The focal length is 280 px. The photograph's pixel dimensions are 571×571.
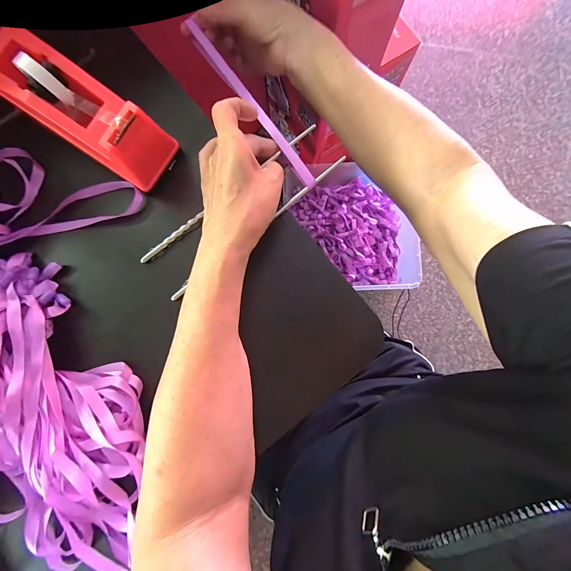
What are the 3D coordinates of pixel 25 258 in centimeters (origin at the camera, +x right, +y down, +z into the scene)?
(-26.2, -2.7, 28.1)

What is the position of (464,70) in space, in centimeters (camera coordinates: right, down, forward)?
(73.8, -88.6, 114.8)

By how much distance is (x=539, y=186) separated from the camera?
1.07 metres

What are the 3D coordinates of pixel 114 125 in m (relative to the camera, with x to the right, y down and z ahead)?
(-0.137, -0.128, 0.223)

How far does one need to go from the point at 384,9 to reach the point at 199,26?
0.740ft

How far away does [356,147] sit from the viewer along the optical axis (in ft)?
1.02

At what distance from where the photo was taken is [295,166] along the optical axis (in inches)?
10.93

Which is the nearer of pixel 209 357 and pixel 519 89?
pixel 209 357

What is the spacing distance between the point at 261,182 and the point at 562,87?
162.2cm

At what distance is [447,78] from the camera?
1136 millimetres

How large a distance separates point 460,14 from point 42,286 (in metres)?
1.80

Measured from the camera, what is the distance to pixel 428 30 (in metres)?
1.20

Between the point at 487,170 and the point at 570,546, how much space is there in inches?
10.32

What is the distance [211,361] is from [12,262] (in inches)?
9.10

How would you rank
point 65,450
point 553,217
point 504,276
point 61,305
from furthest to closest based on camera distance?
point 553,217
point 61,305
point 65,450
point 504,276

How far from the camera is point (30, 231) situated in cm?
28.9

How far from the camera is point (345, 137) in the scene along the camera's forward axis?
1.031 ft

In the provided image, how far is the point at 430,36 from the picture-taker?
1191mm

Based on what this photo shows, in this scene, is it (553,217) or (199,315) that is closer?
(199,315)

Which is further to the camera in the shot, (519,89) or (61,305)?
(519,89)

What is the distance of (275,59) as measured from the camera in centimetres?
31.1

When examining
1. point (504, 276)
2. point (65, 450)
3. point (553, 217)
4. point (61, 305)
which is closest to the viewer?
point (504, 276)

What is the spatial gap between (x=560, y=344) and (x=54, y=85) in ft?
1.33
